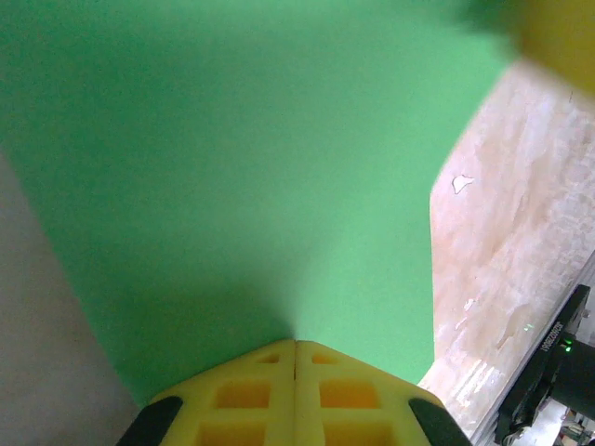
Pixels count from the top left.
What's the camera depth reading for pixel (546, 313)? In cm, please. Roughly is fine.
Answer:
The range from the camera to pixel (546, 313) is 31 centimetres.
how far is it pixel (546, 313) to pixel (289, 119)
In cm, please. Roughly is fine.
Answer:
The Euclidean distance from pixel (546, 313) to pixel (289, 119) measures 34 centimetres.
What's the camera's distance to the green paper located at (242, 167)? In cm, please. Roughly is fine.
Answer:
Along the camera's viewing axis, the green paper located at (242, 167) is 7 centimetres out.
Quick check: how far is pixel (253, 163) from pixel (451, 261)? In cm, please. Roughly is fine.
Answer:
Measured in 3D, the distance from pixel (253, 163) to pixel (451, 261) is 11 centimetres.
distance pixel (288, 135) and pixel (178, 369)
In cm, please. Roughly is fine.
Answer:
The distance separating pixel (288, 135) and pixel (178, 369) is roughly 5 centimetres.
